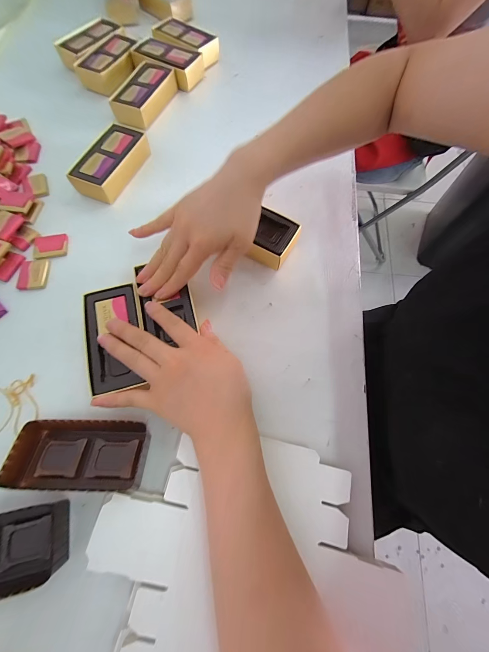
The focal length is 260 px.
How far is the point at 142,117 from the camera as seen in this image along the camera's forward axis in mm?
400

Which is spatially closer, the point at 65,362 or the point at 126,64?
the point at 65,362

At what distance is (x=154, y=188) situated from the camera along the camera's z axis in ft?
1.322

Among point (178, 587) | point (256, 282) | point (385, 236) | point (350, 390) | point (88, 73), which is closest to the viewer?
point (178, 587)

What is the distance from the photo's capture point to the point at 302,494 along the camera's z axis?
0.754ft

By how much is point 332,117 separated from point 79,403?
39.1 centimetres

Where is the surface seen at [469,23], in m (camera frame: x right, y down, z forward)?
(0.429, -0.578, 0.492)

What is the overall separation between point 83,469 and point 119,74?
0.586m

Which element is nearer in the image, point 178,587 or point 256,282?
point 178,587

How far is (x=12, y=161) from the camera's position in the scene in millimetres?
375

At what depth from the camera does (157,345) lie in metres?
0.245

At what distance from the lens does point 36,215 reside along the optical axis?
0.353 m

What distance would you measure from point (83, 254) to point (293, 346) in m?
0.291

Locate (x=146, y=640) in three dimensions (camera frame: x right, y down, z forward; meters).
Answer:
(-0.073, 0.232, 0.190)

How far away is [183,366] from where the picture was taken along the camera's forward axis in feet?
0.742

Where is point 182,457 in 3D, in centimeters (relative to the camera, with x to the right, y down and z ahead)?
(-5.6, 12.0, 23.4)

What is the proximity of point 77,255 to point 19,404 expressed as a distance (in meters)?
0.186

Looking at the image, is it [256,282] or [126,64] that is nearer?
[256,282]

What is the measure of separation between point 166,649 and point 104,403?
0.188m

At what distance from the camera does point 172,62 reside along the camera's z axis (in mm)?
430

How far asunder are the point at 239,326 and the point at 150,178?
28.9 centimetres

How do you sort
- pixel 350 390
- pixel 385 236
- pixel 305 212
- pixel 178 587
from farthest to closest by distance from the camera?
1. pixel 385 236
2. pixel 305 212
3. pixel 350 390
4. pixel 178 587

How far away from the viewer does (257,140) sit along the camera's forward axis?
0.251m
